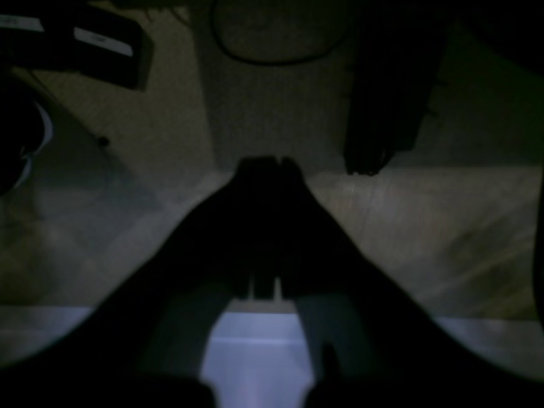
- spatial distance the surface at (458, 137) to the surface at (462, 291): 55 cm
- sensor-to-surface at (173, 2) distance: 48 cm
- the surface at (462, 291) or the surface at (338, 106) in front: The surface at (338, 106)
